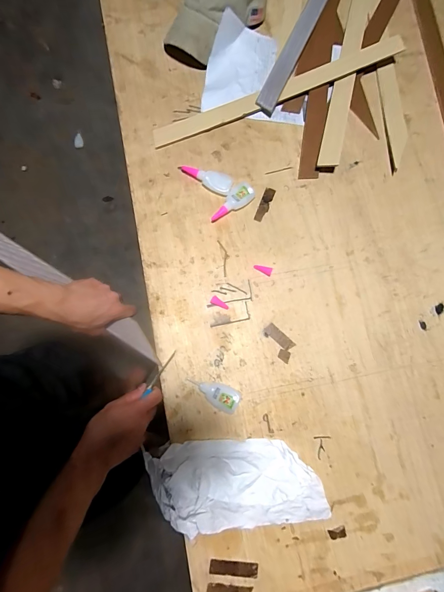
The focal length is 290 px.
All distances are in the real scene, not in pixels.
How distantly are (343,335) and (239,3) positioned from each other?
0.684 metres

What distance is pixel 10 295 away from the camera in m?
0.369

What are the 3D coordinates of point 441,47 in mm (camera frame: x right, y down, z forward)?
(511, -579, 676)

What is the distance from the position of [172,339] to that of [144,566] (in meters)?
1.171

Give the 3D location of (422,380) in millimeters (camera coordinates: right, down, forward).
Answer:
(360, 152, 522)

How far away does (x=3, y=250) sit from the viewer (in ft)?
1.640

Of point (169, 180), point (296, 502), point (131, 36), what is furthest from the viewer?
point (131, 36)

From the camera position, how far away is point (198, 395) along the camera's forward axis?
0.499m

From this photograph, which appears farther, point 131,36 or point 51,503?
point 131,36

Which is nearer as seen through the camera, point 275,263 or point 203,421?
point 203,421

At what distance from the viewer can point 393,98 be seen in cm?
62.3

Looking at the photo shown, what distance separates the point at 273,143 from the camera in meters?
0.603

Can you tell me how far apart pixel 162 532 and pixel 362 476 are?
1.044m

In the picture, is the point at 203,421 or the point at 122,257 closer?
the point at 203,421

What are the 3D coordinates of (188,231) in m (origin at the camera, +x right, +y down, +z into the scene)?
(-0.064, -0.123, 0.556)

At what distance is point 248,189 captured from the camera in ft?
1.867

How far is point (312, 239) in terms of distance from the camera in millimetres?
563

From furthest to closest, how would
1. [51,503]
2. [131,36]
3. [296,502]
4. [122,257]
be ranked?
[122,257], [131,36], [296,502], [51,503]

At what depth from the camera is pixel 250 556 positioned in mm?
466

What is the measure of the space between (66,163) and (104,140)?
0.227 metres

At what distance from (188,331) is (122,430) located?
187 mm

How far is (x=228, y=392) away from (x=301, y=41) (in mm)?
732

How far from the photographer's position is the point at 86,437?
42.7cm
